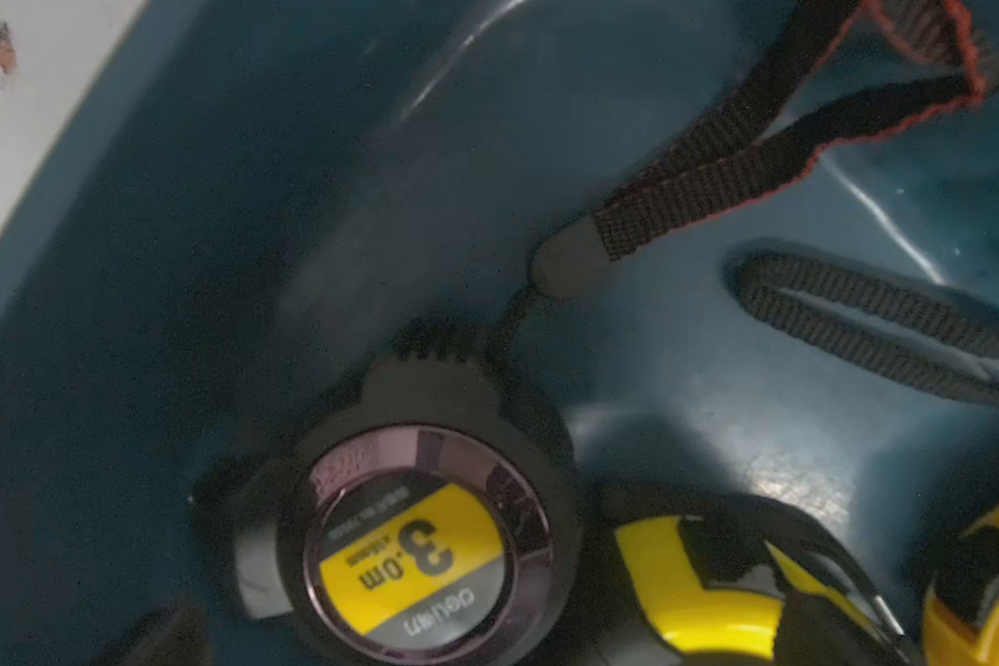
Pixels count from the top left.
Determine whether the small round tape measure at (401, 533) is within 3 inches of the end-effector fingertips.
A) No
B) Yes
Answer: B
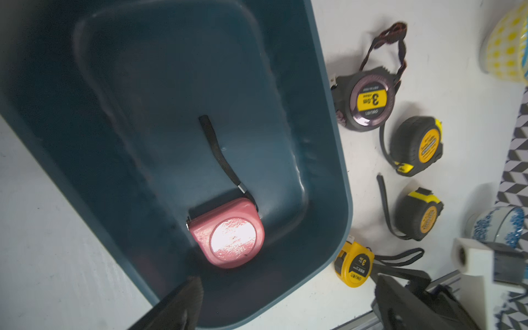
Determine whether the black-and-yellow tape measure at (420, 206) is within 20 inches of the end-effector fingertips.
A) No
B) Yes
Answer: B
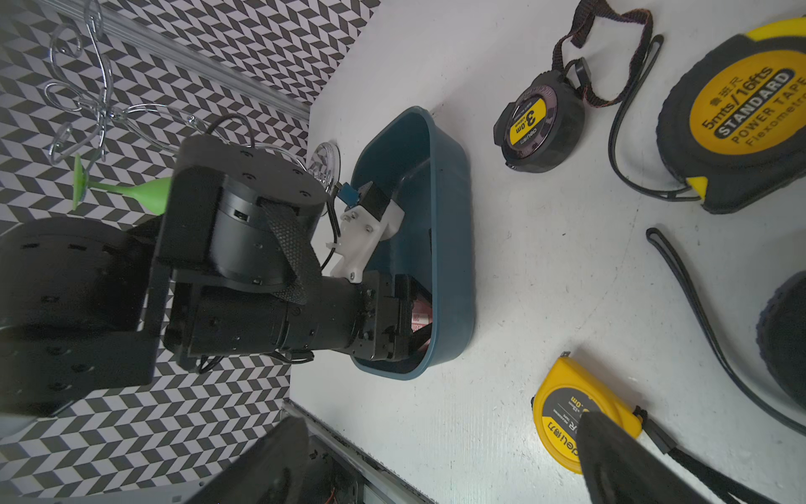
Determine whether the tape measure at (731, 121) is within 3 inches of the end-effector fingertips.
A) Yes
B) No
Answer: B
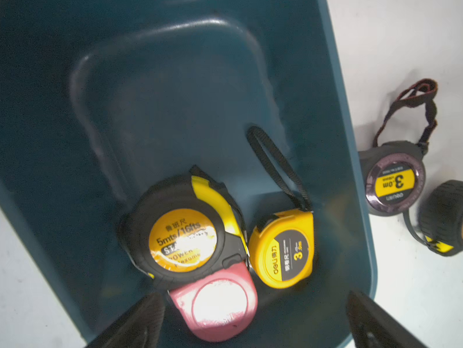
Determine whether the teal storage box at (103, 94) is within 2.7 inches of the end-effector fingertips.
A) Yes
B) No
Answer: B
